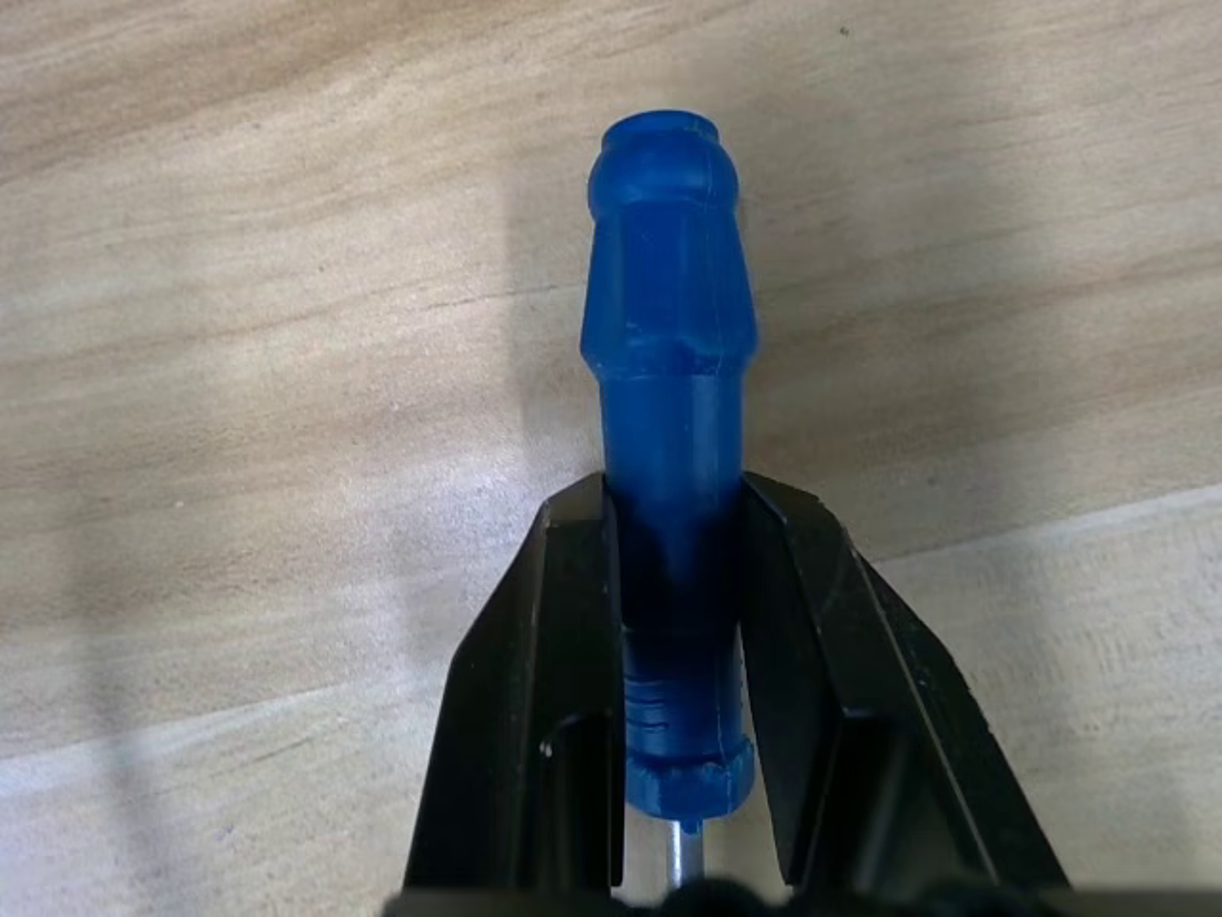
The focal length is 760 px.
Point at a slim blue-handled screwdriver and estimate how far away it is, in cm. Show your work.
Location: (669, 383)
Endpoints: (669, 111), (669, 818)
Apparent span = 818 - 111 = 707 px
True span: about 8.8 cm
Depth = focal length * true span / apparent span = 760 * 8.8 / 707 = 9.5 cm
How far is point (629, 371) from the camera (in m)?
0.087
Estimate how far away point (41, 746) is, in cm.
12.2
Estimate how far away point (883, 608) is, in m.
0.070
